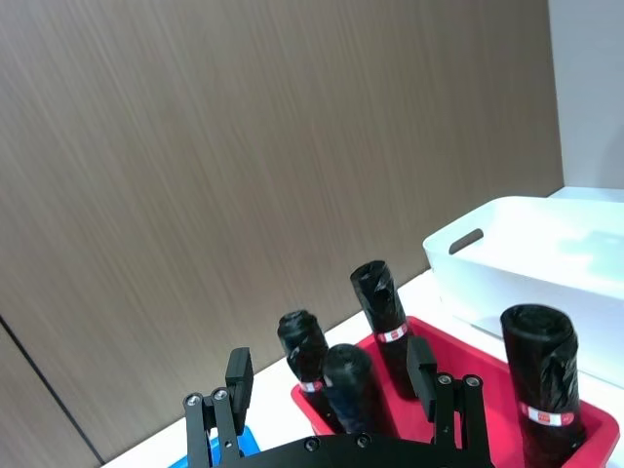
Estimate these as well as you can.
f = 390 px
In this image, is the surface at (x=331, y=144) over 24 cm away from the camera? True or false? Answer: True.
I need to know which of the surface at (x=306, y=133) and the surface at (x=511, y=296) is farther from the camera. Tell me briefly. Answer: The surface at (x=306, y=133).
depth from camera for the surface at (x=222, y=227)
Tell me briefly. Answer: Around 52.3 cm.
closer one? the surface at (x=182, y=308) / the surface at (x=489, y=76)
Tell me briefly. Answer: The surface at (x=182, y=308) is closer to the camera.
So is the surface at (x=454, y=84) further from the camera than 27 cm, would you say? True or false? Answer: True.
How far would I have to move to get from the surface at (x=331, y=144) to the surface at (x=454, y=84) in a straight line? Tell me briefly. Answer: The distance is about 26.9 cm.
